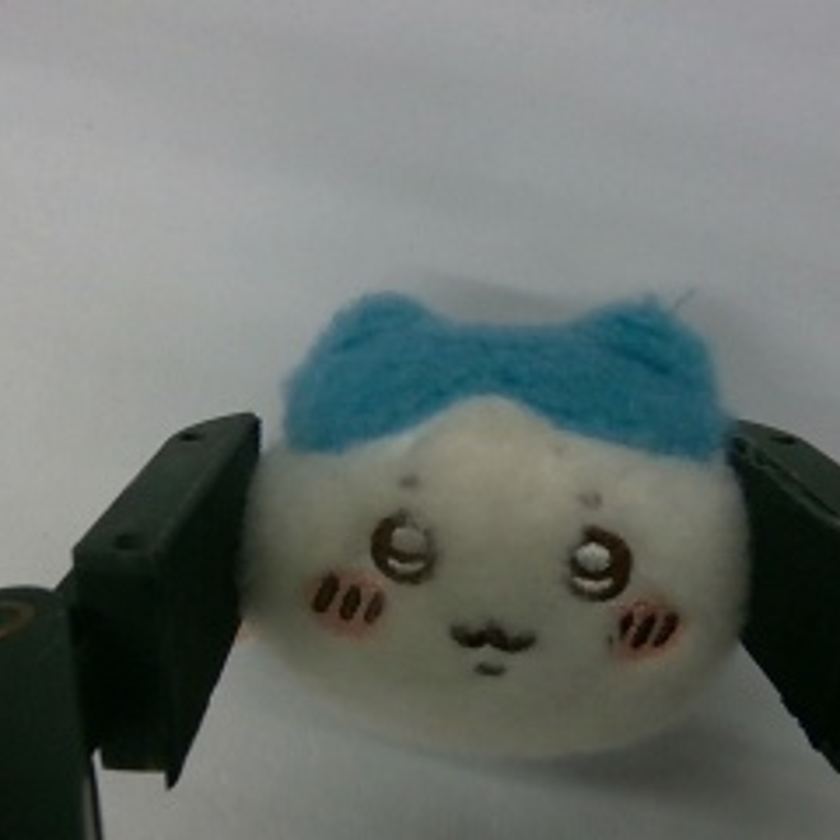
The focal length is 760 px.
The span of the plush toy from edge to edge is 4.8 cm.
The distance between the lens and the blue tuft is 6.9 cm.
